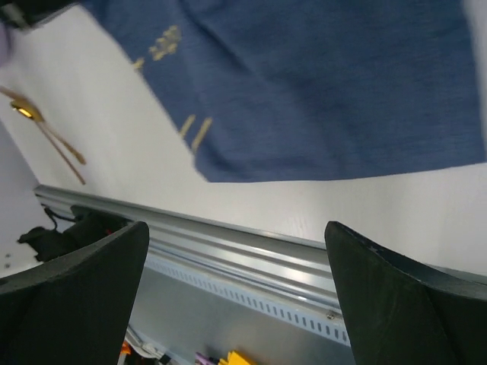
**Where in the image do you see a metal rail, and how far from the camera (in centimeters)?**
(x=251, y=259), 39 cm

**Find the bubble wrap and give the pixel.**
Not found

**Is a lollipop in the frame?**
No

